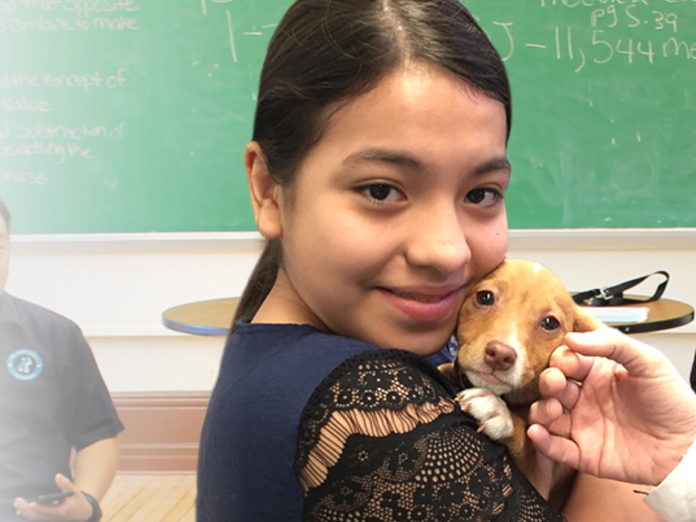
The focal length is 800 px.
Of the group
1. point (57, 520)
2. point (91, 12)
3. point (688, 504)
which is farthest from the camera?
point (91, 12)

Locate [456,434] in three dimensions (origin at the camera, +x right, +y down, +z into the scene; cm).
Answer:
(10, 16, 73)

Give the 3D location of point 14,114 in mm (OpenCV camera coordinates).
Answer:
(-1499, -657, 3553)

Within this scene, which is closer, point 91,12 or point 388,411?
point 388,411

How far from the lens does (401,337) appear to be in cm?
81

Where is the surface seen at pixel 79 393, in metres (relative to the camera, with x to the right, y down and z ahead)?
(-0.87, 0.43, 2.57)

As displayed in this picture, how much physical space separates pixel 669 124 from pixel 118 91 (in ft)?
8.22

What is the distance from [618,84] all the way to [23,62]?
106 inches

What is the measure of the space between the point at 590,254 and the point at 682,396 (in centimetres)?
286

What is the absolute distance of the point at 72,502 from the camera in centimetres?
225

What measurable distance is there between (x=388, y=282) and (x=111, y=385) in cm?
316

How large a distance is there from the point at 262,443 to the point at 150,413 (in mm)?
3209

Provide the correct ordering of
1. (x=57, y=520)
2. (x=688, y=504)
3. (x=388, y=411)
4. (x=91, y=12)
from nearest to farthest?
(x=388, y=411) < (x=688, y=504) < (x=57, y=520) < (x=91, y=12)

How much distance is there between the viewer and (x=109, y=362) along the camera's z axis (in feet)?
12.1

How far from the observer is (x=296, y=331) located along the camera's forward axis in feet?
2.60

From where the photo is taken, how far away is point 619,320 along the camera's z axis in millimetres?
2367

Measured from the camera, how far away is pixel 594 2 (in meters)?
3.63

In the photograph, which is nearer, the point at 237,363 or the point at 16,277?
the point at 237,363

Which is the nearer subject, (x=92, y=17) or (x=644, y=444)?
(x=644, y=444)

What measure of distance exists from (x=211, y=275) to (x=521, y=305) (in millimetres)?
2836

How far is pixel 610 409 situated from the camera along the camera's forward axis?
0.93 metres

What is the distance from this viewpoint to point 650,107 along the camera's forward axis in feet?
11.9

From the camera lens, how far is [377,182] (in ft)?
2.49
